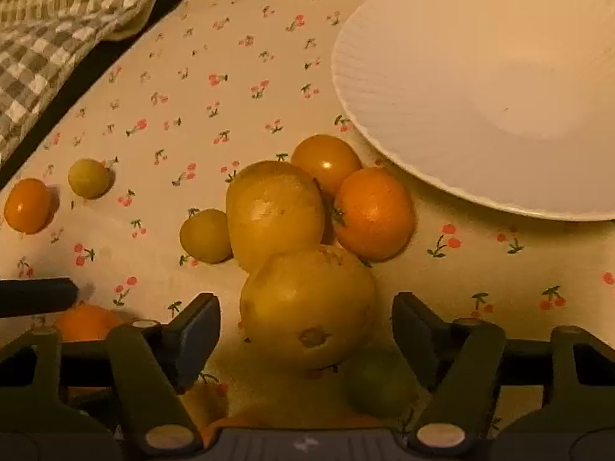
Give me the depth of the mandarin at column 374, row 213.
a) 98mm
b) 180mm
=> b) 180mm
How much is the distance from the dark green fruit at column 381, row 382 to the mandarin at column 374, row 213?
a) 33mm
b) 130mm
c) 65mm
d) 257mm
=> c) 65mm
For my lab report, what is the width of the big yellow fruit at column 308, row 308?
a) 52mm
b) 73mm
c) 36mm
=> a) 52mm
Which one is farther, camera-wise: the small orange fruit at column 28, row 206 or the orange-yellow fruit at column 327, row 162?
a) the orange-yellow fruit
b) the small orange fruit
=> b) the small orange fruit
How far off is the small yellow fruit at column 206, row 235 from the small orange fruit at column 28, row 206?
a) 306mm
b) 141mm
=> b) 141mm
How wide is the mandarin at column 374, row 213 where the fingers would close on it?
a) 60mm
b) 32mm
=> b) 32mm
